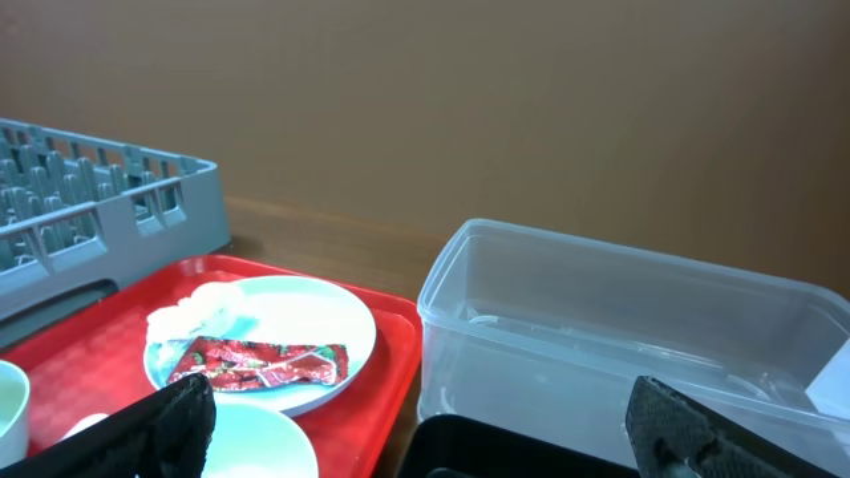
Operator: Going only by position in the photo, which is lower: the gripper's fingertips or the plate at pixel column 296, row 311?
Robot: In the photo, the gripper's fingertips appear lower than the plate at pixel column 296, row 311.
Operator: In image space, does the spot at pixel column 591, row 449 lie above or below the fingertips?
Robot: The spot at pixel column 591, row 449 appears below the fingertips in the image.
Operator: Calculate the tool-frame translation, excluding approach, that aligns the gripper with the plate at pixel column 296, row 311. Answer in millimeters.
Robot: Move the gripper 124mm left and 169mm down.
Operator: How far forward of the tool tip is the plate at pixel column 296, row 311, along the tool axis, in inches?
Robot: Around 11.1in to go.
